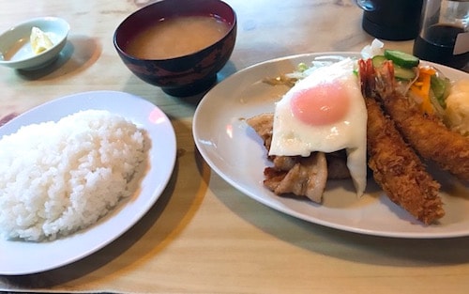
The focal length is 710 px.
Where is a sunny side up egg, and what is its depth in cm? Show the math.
Position in the image: (325, 118)
Endpoints: (310, 73), (358, 194)
Size in pixels = sqrt((358 - 310)**2 + (194 - 73)**2) = 130 px
True size ~ 9.8 cm
Depth = focal length * true size / size in pixels = 710 * 9.8 / 130 = 53.5 cm
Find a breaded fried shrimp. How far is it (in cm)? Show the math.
Position in the image: (397, 162)
Endpoints: (359, 62), (427, 224)
Size in pixels = sqrt((427 - 359)**2 + (224 - 62)**2) = 176 px
True size ~ 12.7 cm
Depth = focal length * true size / size in pixels = 710 * 12.7 / 176 = 51.2 cm
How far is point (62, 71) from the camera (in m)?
0.745
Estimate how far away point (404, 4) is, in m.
0.667
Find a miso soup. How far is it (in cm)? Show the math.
Position in the image: (177, 37)
Endpoints: (126, 50), (228, 25)
Size in pixels = sqrt((228 - 126)**2 + (50 - 25)**2) = 105 px
True size ~ 9.8 cm
Depth = focal length * true size / size in pixels = 710 * 9.8 / 105 = 66.3 cm
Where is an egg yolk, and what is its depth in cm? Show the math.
Position in the image: (321, 104)
Endpoints: (292, 109), (348, 100)
Size in pixels = sqrt((348 - 292)**2 + (109 - 100)**2) = 57 px
True size ~ 4.3 cm
Depth = focal length * true size / size in pixels = 710 * 4.3 / 57 = 53.6 cm
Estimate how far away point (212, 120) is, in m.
0.612
